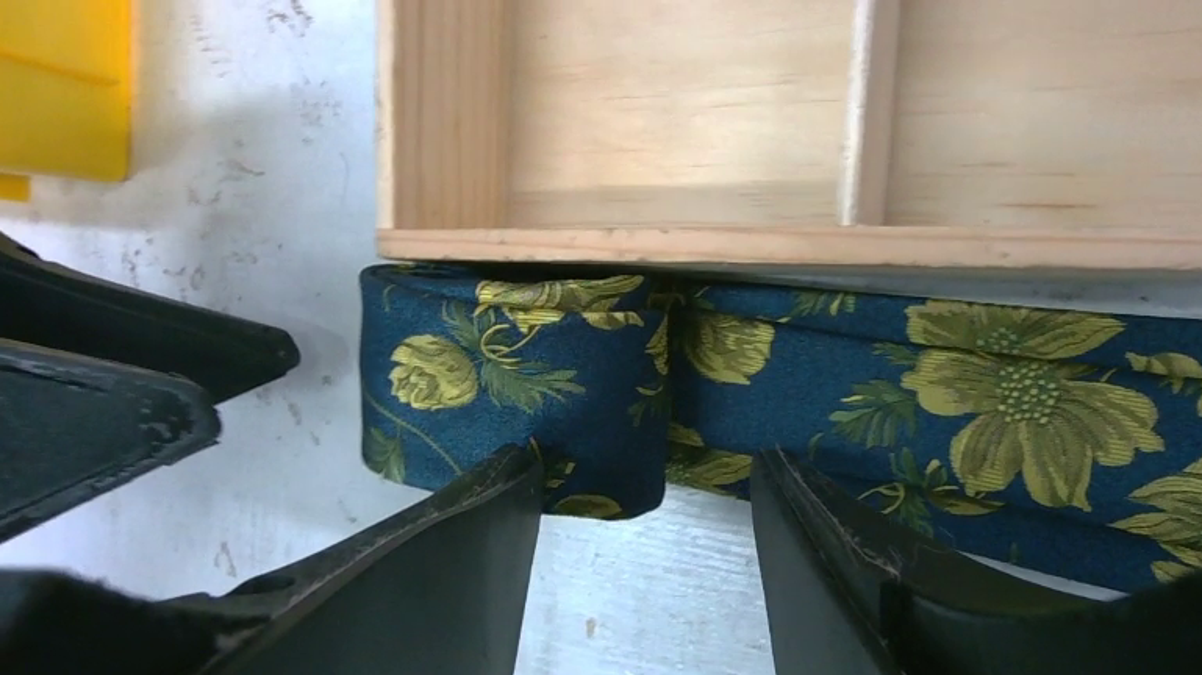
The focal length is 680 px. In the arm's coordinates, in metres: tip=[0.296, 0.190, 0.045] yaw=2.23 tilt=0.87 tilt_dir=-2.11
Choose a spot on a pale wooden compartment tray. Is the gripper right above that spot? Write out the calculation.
Pale wooden compartment tray: at (932, 133)
Spot straight below the gripper: (648, 455)
Offset right in the picture ≈ 0.056 m
Offset up in the picture ≈ 0.073 m
Picture right, in the arm's axes = (cos(yaw), sin(yaw)) = (cos(2.23), sin(2.23)) = (-0.612, 0.790)
Picture up, in the arm's axes = (-sin(yaw), cos(yaw)) = (-0.790, -0.612)
Move = offset right * picture right + offset up * picture up = 0.056 * (-0.612, 0.790) + 0.073 * (-0.790, -0.612) = (-0.092, 0.000) m
New position = tip + move = (0.296, 0.190) + (-0.092, 0.000) = (0.204, 0.190) m
Length of the move = sqrt((-0.092)^2 + 0.000^2) = 0.092 m
Lined up (within 0.02 m)? 0.092 >= 0.02, so no
